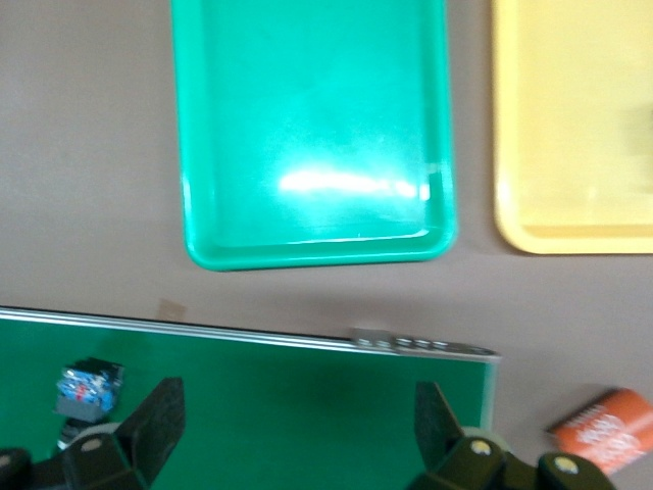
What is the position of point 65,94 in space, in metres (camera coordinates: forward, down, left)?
(0.412, -0.160, 0.277)

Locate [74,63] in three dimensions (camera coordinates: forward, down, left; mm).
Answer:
(410, -192, 267)

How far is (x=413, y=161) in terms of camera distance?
1.228 ft

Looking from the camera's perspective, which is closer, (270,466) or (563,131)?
(270,466)

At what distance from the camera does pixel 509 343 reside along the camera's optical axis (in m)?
0.369

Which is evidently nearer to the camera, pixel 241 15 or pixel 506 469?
pixel 506 469

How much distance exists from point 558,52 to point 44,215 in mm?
536

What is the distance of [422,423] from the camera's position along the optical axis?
0.134m

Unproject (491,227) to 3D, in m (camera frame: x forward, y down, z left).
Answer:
(0.368, -0.018, -0.151)

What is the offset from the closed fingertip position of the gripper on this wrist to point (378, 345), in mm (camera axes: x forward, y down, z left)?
(158, 21, -51)

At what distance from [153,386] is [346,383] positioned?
0.164 m

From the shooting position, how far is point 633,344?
0.358 metres

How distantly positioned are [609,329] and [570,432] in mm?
100

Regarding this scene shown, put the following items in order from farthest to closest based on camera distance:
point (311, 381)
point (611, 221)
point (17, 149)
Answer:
point (17, 149)
point (611, 221)
point (311, 381)

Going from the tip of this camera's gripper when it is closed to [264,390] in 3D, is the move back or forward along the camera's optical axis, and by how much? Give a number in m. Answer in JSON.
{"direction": "forward", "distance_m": 0.158}

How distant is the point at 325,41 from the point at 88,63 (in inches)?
9.85

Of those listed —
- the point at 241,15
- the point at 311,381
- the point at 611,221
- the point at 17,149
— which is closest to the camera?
the point at 311,381

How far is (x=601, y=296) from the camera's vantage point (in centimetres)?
35.9

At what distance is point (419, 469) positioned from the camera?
1.029 feet

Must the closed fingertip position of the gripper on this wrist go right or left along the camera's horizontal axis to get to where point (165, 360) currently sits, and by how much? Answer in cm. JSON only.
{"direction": "left", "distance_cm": 12.7}

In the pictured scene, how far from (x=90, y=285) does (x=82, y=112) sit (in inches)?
7.13

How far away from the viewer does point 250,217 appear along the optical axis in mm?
392

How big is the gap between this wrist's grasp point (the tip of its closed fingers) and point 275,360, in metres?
0.163

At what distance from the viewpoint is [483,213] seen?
0.368 meters

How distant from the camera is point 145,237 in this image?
1.329 feet

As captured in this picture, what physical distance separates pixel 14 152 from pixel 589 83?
1.898 ft

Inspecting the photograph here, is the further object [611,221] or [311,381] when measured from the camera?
[611,221]
